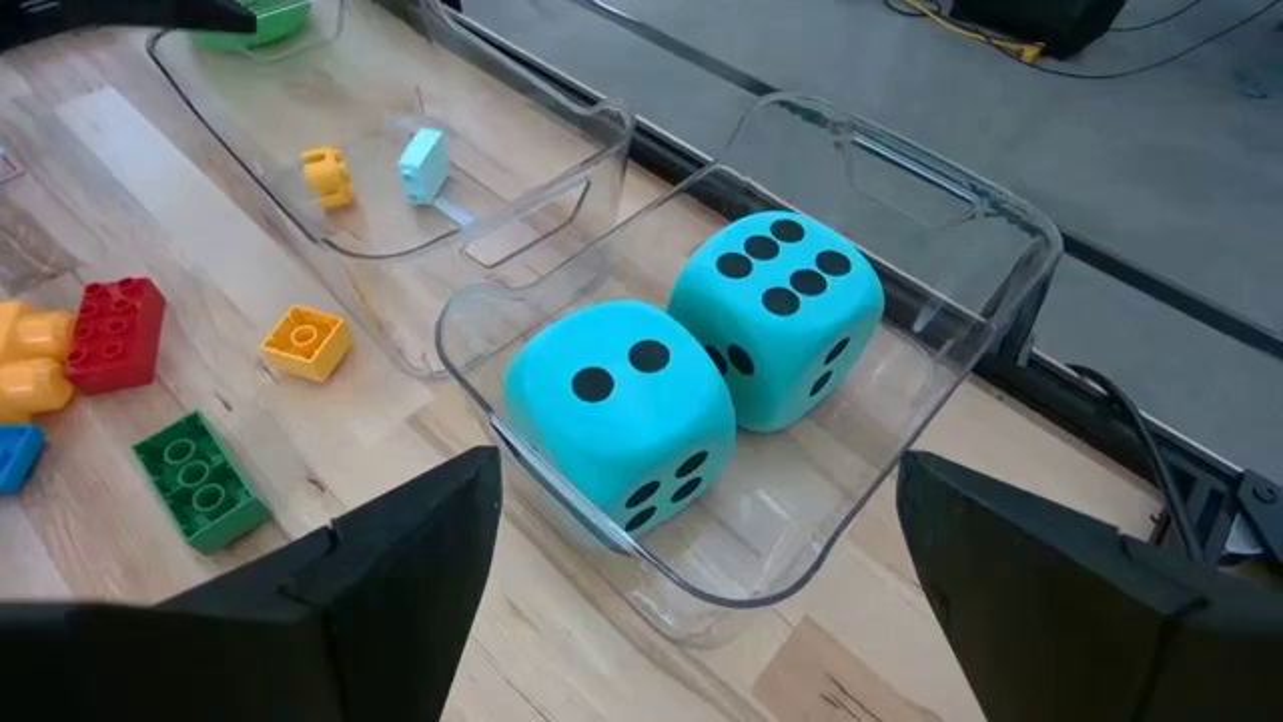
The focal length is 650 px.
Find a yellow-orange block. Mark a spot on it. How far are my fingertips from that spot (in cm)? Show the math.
Where the fingertips would meet: pixel (706, 474), depth: about 10.9 cm
Yellow-orange block: pixel (305, 347), depth: about 34.8 cm
Ahead = object depth - fingertip depth = 34.8 - 10.9 = 23.9 cm
Right of the fingertips: about -19.2 cm
Down from the fingertips: about -2.7 cm
Straight-line distance = sqrt(ahead^2 + right^2 + down^2) = sqrt(23.9^2 + (-19.2)^2 + (-2.7)^2) = 30.8 cm
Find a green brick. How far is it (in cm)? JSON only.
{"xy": [215, 508], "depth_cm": 29.2}
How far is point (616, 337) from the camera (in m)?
0.28
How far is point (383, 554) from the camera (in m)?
0.07
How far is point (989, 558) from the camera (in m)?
0.08
